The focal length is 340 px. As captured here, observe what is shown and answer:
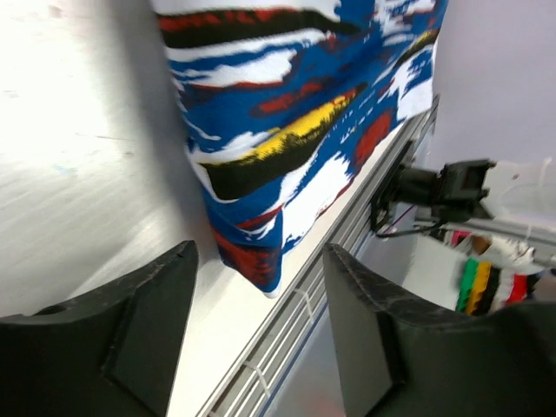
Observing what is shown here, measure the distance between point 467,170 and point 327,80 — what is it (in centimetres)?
39.5

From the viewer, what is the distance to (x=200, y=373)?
0.756ft

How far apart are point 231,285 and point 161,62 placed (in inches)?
5.86

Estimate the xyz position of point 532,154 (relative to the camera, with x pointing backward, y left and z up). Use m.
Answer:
(-0.704, -0.547, 0.115)

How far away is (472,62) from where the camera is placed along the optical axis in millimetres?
666

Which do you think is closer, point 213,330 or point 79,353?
point 79,353

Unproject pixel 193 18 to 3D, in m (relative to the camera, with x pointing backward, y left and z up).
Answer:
(-0.122, 0.028, 0.069)

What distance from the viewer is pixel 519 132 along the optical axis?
27.41 inches

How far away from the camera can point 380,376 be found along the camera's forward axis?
2.82 inches

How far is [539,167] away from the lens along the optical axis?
432 mm

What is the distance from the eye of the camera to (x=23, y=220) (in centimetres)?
11.6

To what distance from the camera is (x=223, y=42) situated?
0.417ft

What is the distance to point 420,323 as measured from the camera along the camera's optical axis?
0.060 m

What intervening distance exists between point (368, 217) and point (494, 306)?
238.0 centimetres

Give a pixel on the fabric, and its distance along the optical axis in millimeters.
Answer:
(287, 114), 165 millimeters

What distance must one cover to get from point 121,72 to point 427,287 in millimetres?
2757

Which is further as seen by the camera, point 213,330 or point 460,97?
point 460,97
